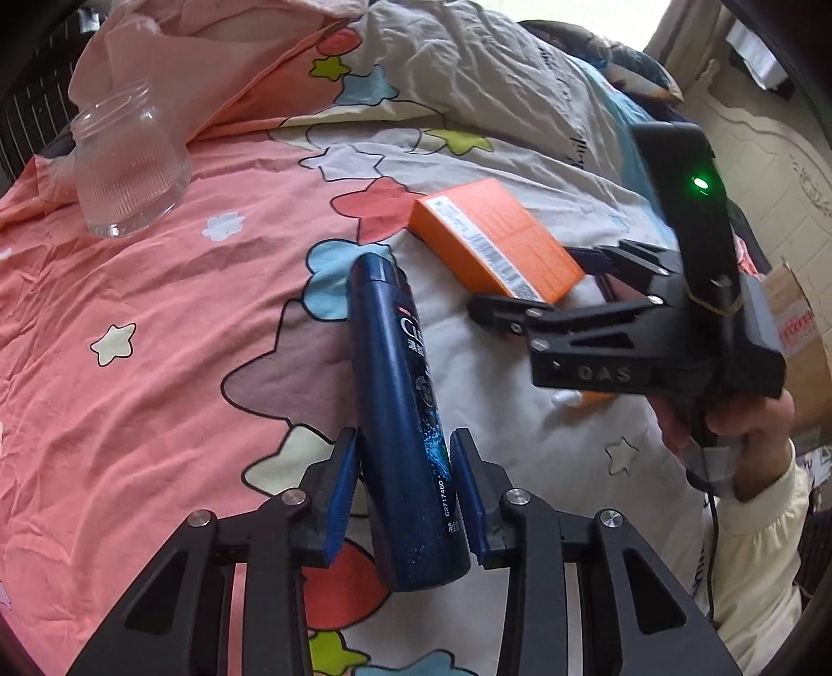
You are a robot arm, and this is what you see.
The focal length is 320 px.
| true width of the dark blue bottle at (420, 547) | 29 mm |
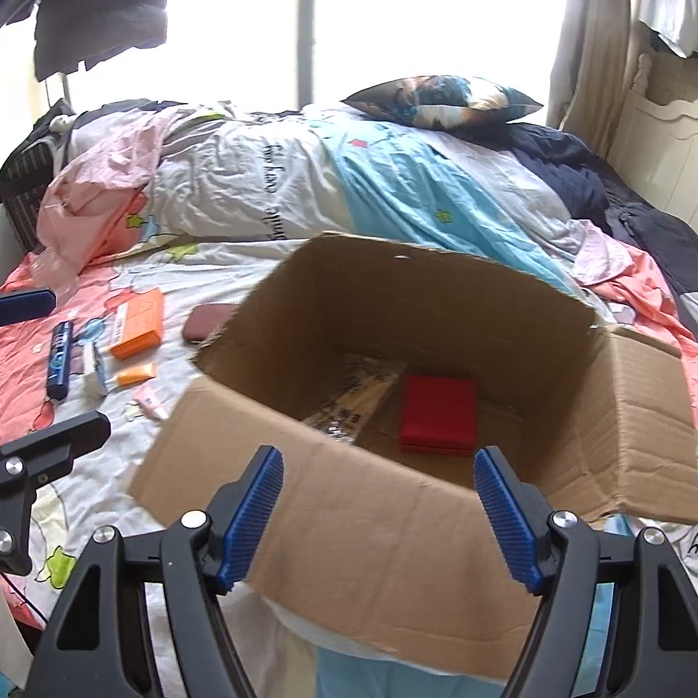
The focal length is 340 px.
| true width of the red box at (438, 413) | 67 mm |
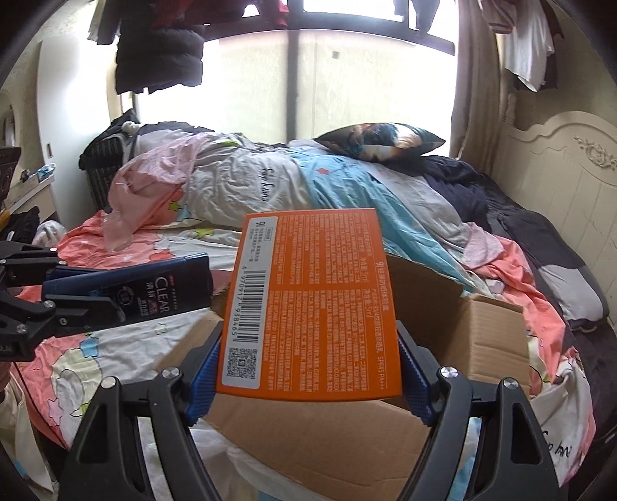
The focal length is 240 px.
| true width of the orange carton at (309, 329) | 74 mm |
